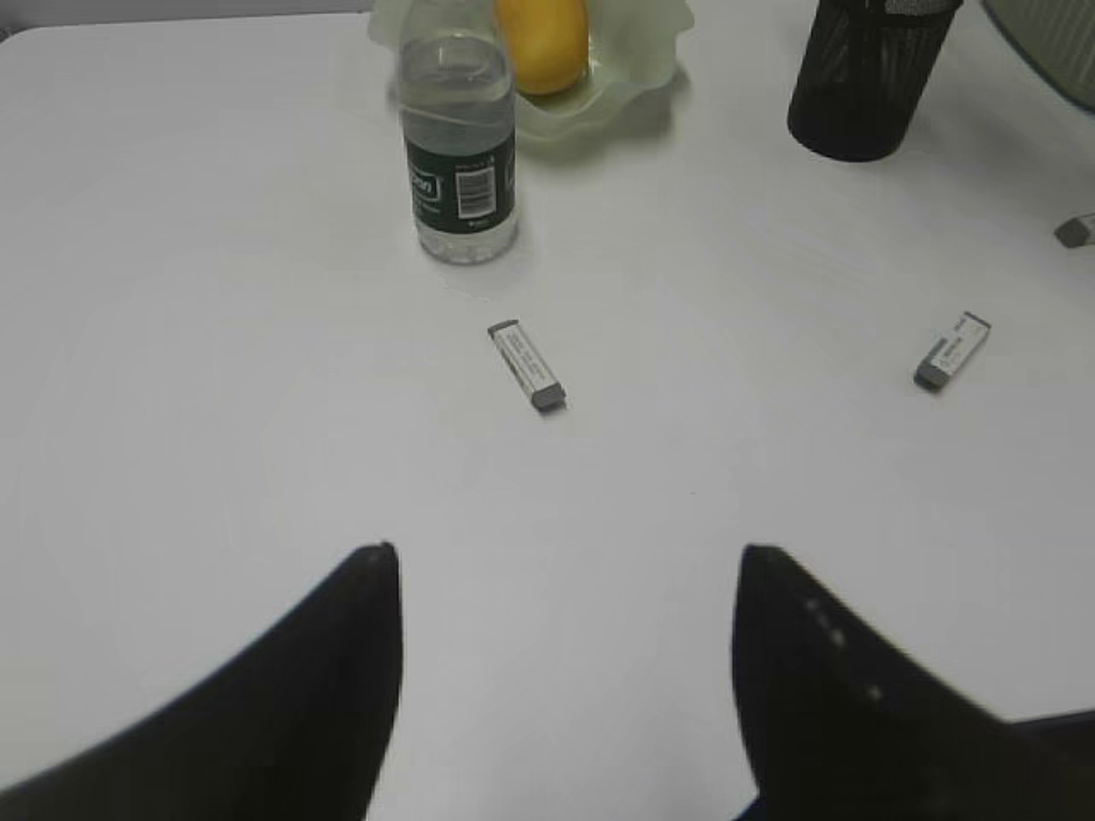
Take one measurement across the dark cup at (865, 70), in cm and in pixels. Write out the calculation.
Physical size ≈ 7.2 cm
Edge pixels: (806, 53), (923, 87)
Apparent size = √((923 - 806)² + (87 - 53)²) = 122 px
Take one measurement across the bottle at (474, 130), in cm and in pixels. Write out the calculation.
Physical size ≈ 5.6 cm
Edge pixels: (405, 132), (514, 130)
Apparent size = √((514 - 405)² + (132 - 130)²) = 109 px
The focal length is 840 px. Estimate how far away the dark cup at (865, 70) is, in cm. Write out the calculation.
Distance from the camera = focal length × physical size / apparent size = 840 × 7.2 / 122 = 49.6 cm
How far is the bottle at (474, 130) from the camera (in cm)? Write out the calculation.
Distance from the camera = focal length × physical size / apparent size = 840 × 5.6 / 109 = 43.2 cm
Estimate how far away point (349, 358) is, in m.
0.440
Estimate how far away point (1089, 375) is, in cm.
44.3
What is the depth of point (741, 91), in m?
0.597
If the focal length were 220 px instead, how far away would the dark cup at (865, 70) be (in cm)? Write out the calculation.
Distance from the camera = focal length × physical size / apparent size = 220 × 7.2 / 122 = 13.0 cm
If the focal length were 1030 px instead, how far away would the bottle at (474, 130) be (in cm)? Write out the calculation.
Distance from the camera = focal length × physical size / apparent size = 1030 × 5.6 / 109 = 52.9 cm
